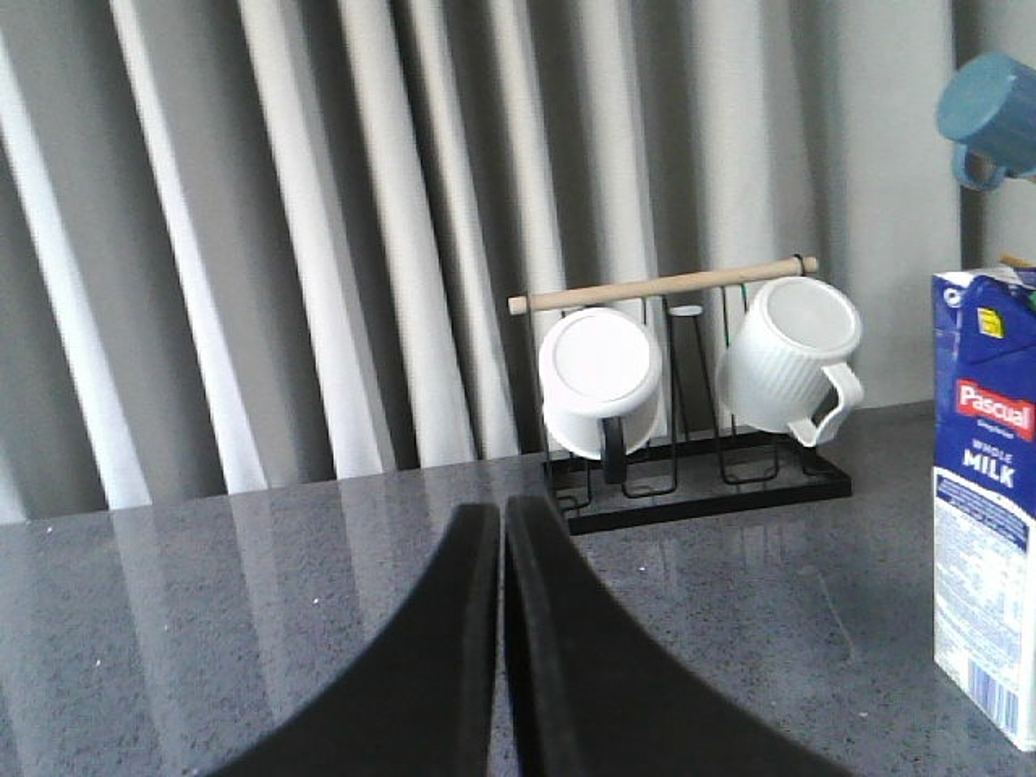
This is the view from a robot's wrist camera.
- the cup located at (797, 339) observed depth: 554 mm
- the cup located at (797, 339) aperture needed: 93 mm
